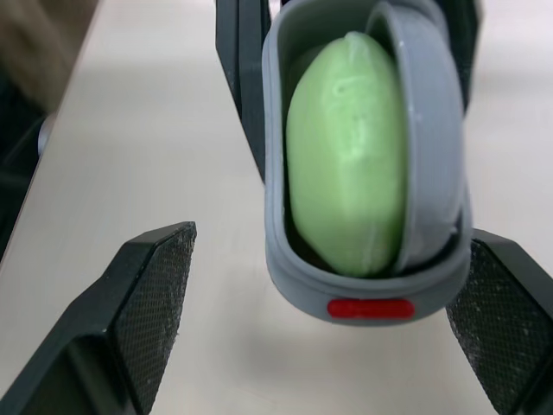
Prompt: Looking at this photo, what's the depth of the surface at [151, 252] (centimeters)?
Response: The estimated depth of the surface at [151, 252] from the camera is 7.1 cm.

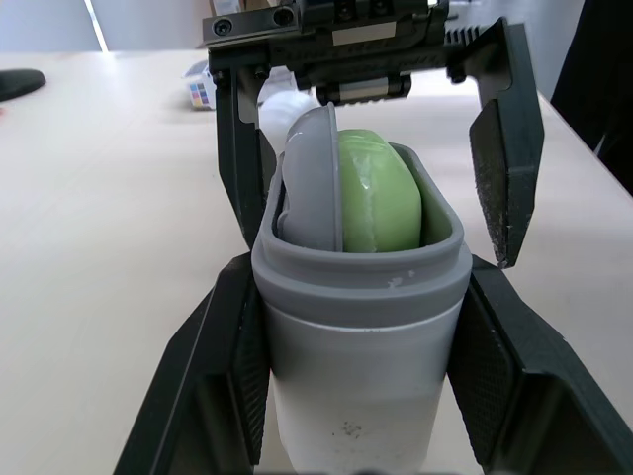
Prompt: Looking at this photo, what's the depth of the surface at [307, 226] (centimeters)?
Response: The estimated depth of the surface at [307, 226] from the camera is 7.2 cm.

